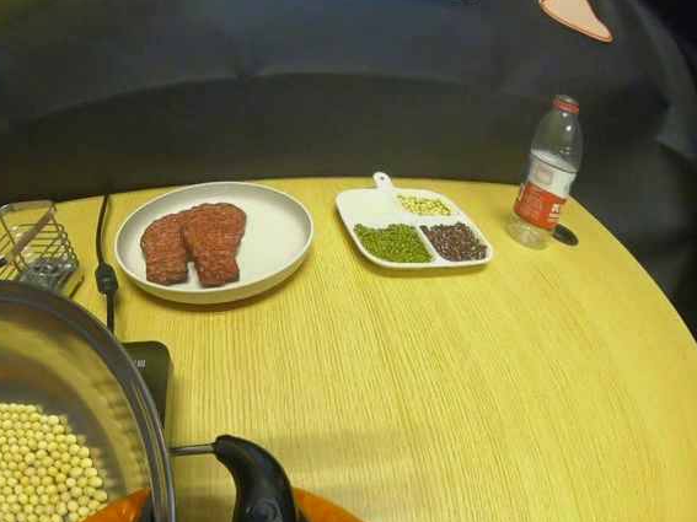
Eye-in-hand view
From the viewpoint of this photo, the round wooden table at x=465, y=396 is 29.0 centimetres away.
Measured from the camera, the black cloth wall at x=205, y=101 is 43.8 centimetres away.
The spot at x=102, y=484 has a depth from the camera of 12.6 centimetres.
The spot at x=5, y=125 sits 35.7 centimetres from the camera.
The spot at x=521, y=335 is at a depth of 35.3 centimetres.
Comparing how far the spot at x=273, y=385 and the spot at x=417, y=149 are from the camera, the nearer is the spot at x=273, y=385.
The camera is separated from the spot at x=489, y=475 by 23.4 centimetres.
The camera depth at the spot at x=126, y=197 is 47.8 centimetres.
